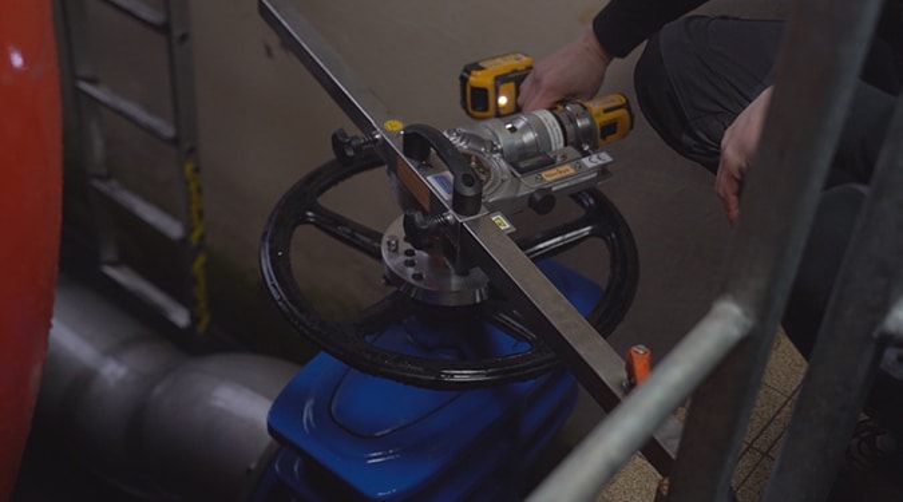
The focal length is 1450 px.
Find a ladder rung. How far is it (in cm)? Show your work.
Location: (129, 110)
Edges: (78, 80), (174, 137)
Span in the image = sqrt((174 - 78)**2 + (137 - 80)**2) = 112 px
Physical span ~ 22.7 cm
Depth = focal length * physical span / span in the image = 1450 * 22.7 / 112 = 293.9 cm
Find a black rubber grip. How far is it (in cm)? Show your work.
Location: (451, 159)
Edges: (411, 125), (480, 205)
Span in the image = sqrt((480 - 411)**2 + (205 - 125)**2) = 106 px
Physical span ~ 12.7 cm
Depth = focal length * physical span / span in the image = 1450 * 12.7 / 106 = 173.7 cm
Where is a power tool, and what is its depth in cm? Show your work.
Location: (505, 90)
Edges: (459, 76), (632, 119)
Span in the image = sqrt((632 - 459)**2 + (119 - 76)**2) = 178 px
Physical span ~ 25.0 cm
Depth = focal length * physical span / span in the image = 1450 * 25.0 / 178 = 203.7 cm
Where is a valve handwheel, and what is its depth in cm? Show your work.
Location: (442, 321)
Edges: (265, 281), (624, 311)
Span in the image = sqrt((624 - 265)**2 + (311 - 281)**2) = 360 px
Physical span ~ 46.8 cm
Depth = focal length * physical span / span in the image = 1450 * 46.8 / 360 = 188.5 cm
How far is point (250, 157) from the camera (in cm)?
314.2
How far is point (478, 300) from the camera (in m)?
1.84
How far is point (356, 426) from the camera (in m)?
1.83
